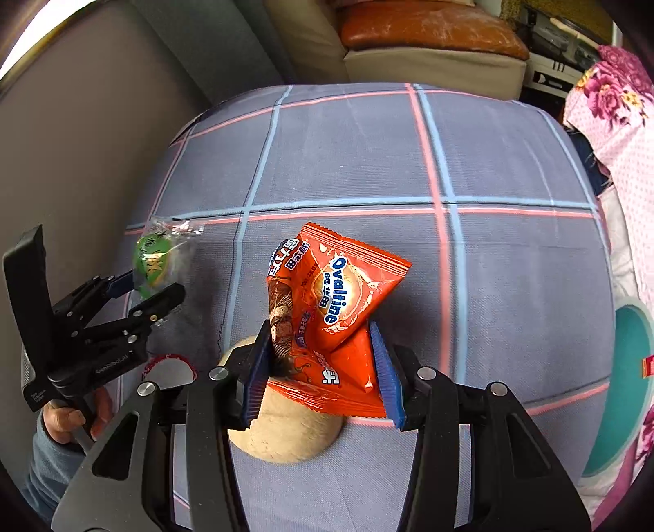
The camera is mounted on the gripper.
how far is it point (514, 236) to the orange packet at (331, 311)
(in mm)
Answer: approximately 150 millimetres
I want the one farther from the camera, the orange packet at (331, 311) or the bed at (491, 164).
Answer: the bed
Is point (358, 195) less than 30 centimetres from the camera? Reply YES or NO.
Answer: YES
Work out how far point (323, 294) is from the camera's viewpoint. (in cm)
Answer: approximately 12.2 centimetres
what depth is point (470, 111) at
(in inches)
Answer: approximately 7.8 inches
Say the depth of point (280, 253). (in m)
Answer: approximately 0.132 metres
